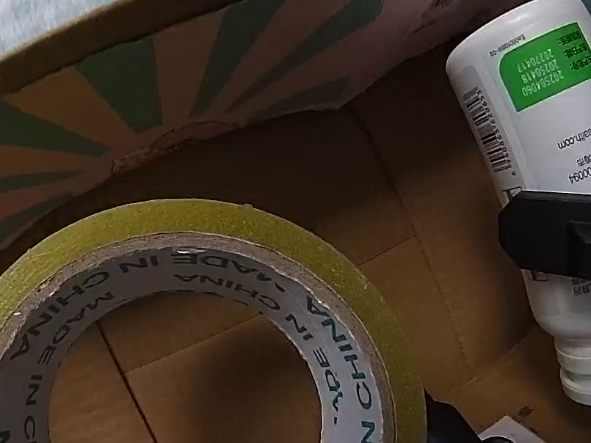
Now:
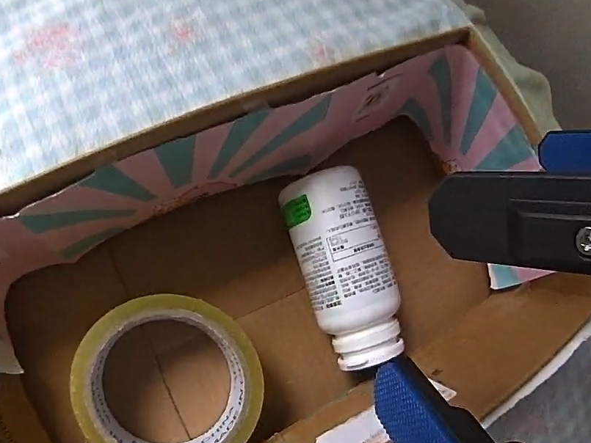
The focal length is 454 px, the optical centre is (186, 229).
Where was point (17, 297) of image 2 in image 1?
out of view
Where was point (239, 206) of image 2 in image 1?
[243, 156]
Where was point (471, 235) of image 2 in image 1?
on the gripper
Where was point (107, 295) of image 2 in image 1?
hidden
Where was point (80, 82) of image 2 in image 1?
out of view
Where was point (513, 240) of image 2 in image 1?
on the gripper
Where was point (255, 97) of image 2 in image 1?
out of view
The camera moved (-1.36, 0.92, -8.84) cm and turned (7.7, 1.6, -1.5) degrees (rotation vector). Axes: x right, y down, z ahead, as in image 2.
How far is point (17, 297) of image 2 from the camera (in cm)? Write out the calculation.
Match in image 1: out of view, so can't triangulate
Depth ≈ 25.7 cm
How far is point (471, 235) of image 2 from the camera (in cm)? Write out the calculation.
Match in image 1: it moves with the camera, so can't triangulate
Depth ≈ 8.2 cm
